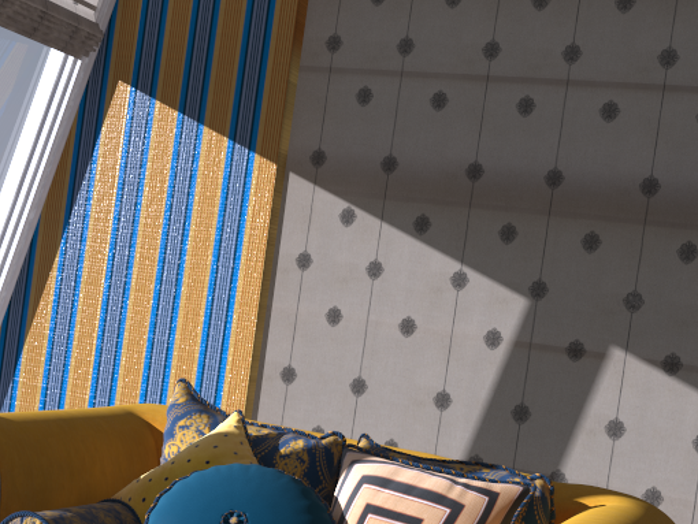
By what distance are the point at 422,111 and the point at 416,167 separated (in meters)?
0.22

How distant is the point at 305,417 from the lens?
16.3 feet

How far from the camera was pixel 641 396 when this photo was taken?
4.53m

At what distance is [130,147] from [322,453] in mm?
2432

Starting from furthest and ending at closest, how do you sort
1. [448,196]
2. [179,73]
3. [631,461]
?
[179,73], [448,196], [631,461]

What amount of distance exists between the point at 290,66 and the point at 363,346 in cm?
121

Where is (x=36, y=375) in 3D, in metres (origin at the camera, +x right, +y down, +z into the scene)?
(-1.41, 0.51, 5.38)

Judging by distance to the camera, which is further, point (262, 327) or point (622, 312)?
point (262, 327)

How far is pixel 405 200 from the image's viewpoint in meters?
4.89

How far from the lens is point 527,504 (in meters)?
3.07

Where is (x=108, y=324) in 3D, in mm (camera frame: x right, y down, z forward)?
(-1055, 276, 5267)

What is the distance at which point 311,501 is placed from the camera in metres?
2.95

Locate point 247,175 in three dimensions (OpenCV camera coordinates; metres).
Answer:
(-0.43, -0.36, 5.10)

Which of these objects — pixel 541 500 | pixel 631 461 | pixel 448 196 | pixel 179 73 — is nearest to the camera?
pixel 541 500

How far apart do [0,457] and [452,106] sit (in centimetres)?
252

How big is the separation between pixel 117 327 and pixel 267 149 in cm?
103

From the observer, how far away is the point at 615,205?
4611 millimetres

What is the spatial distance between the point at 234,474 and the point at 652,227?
2208mm

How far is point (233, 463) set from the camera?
3147 millimetres

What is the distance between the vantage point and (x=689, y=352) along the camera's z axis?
176 inches

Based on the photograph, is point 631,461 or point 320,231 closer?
point 631,461

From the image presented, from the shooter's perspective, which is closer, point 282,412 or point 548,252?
point 548,252

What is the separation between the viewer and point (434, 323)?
4.81 metres
